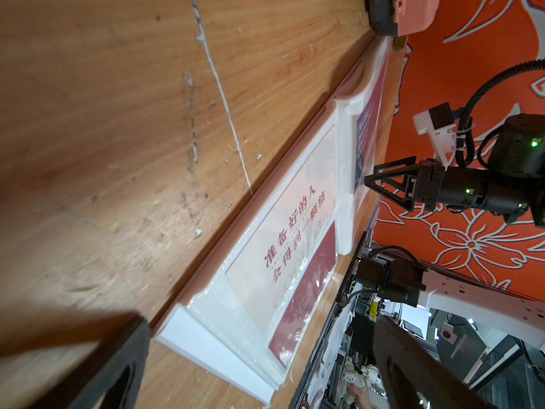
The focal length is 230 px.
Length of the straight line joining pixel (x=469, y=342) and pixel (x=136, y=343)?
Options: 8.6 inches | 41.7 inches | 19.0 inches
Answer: 41.7 inches
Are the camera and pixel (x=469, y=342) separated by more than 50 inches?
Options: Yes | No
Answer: No
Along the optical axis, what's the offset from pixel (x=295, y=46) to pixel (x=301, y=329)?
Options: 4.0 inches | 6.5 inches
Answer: 6.5 inches
